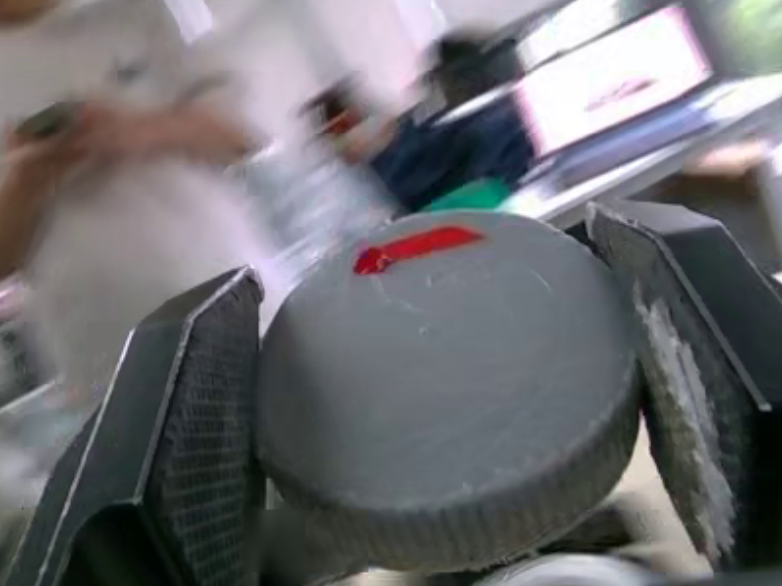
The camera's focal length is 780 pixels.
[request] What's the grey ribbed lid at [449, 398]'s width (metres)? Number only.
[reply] 0.043
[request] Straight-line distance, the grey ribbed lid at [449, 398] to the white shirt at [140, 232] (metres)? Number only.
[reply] 1.009
